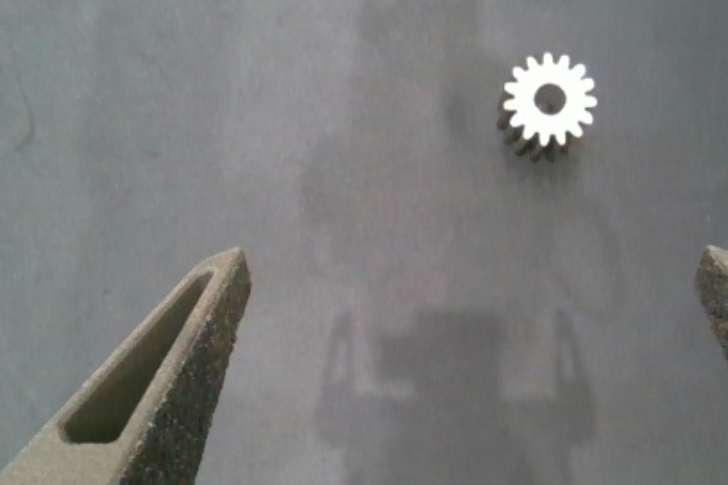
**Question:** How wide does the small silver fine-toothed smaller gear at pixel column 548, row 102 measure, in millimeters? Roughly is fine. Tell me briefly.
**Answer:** That'd be about 41 millimeters.

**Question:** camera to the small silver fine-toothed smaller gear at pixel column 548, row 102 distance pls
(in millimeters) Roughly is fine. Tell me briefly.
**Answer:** Looks like 269 millimeters.

